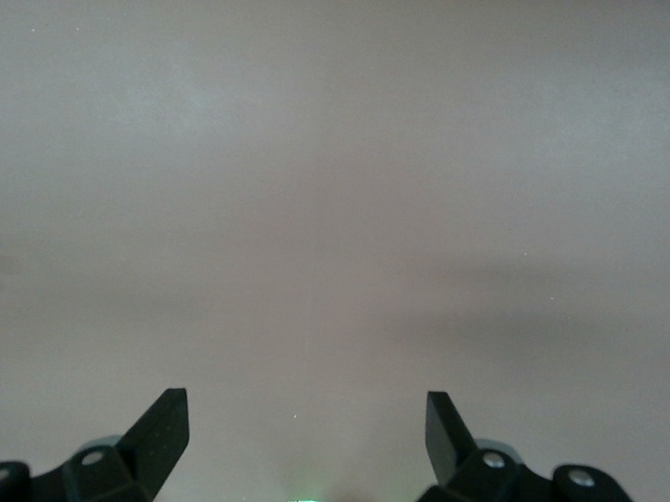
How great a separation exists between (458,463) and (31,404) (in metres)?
0.772

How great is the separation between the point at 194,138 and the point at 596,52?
0.542 meters

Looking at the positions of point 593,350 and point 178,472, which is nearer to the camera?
point 593,350

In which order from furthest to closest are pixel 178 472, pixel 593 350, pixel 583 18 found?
pixel 178 472, pixel 593 350, pixel 583 18

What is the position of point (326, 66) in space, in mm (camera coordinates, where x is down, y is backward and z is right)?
(-245, -530, -15)

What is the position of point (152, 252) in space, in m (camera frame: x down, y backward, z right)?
(0.000, -0.589, -0.271)

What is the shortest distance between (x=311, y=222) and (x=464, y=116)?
0.824 feet

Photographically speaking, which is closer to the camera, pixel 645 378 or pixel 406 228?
pixel 406 228

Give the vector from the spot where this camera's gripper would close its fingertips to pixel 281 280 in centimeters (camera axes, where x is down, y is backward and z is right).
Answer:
(-1.9, -43.0, -7.2)

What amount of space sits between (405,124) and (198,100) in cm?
28.1

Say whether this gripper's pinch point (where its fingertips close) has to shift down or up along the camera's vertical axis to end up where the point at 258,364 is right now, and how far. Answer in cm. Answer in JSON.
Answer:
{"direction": "down", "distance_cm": 11.3}

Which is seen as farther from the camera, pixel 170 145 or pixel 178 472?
pixel 178 472

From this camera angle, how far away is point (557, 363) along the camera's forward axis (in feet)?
2.000

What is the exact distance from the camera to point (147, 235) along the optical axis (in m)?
0.585

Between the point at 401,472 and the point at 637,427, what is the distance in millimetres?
375

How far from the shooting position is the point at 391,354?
61.4 centimetres

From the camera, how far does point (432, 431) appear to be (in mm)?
141

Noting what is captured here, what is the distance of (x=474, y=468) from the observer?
0.103 meters

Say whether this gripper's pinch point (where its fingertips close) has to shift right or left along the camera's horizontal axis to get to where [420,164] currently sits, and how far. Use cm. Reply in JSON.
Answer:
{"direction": "right", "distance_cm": 12.4}

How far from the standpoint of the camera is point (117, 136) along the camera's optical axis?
0.556 meters

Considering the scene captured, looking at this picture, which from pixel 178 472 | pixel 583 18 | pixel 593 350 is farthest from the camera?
pixel 178 472

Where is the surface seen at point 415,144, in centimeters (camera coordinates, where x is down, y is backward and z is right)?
(-14.6, -54.9, 10.5)

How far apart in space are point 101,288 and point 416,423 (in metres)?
0.527

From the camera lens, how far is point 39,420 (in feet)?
2.143

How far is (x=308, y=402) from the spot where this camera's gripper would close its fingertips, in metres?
0.504

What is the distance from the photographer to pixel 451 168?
554mm

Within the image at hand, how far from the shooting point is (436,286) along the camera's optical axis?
59.0 cm
